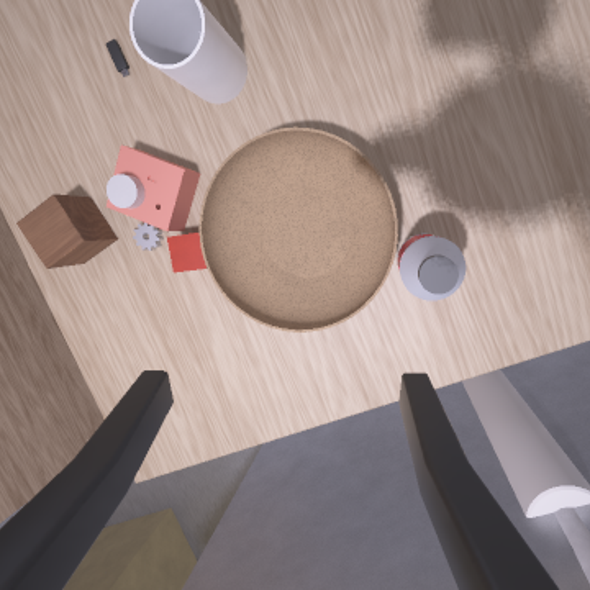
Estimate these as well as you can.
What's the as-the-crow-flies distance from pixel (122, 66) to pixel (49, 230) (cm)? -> 20.0
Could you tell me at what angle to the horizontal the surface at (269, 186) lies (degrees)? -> 27
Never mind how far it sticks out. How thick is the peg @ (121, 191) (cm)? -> 3.5
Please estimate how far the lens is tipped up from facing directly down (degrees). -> 16
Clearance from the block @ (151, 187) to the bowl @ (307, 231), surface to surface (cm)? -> 4.1
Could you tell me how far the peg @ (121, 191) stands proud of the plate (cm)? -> 1.5
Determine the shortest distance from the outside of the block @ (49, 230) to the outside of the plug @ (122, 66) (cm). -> 14.4
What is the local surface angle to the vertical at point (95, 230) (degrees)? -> 0
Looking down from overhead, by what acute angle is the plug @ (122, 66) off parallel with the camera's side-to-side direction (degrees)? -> 66
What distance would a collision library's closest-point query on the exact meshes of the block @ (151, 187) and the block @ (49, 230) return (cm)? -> 3.2
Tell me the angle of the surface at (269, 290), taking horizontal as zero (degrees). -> 35
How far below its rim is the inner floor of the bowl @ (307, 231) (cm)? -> 5.6
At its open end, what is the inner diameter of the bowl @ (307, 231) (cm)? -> 19.8
